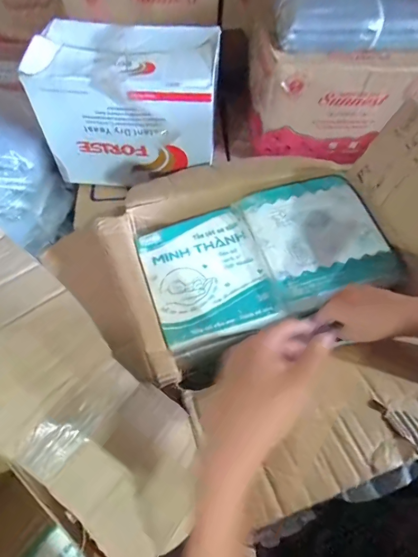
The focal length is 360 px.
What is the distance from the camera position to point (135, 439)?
0.348 meters

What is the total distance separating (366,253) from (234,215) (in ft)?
0.741

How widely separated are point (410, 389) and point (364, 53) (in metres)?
0.625

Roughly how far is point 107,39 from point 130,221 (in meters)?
0.378

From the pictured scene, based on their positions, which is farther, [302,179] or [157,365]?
[302,179]

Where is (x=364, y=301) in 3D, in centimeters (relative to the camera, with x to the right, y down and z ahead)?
(19.2, 2.9, 44.4)

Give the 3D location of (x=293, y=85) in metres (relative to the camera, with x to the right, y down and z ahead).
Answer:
(0.161, -0.368, 0.685)

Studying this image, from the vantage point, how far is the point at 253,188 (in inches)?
26.59

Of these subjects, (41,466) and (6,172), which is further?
(6,172)

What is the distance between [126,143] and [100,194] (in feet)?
0.497

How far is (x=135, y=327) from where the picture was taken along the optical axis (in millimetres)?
469

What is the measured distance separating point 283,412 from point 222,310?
183mm

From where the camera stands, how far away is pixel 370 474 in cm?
36.1

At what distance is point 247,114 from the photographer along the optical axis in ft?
2.759

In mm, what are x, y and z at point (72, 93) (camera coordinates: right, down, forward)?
(-234, -318, 617)

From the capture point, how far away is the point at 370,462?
0.368m

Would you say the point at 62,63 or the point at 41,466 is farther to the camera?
the point at 62,63

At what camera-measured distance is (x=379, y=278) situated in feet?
1.773

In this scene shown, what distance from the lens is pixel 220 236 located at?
612mm

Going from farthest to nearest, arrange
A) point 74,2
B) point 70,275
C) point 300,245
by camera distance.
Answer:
point 74,2
point 300,245
point 70,275

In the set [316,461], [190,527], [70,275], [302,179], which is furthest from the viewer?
[302,179]

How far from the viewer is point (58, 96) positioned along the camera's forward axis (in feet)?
2.055

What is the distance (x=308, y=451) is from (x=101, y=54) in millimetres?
686
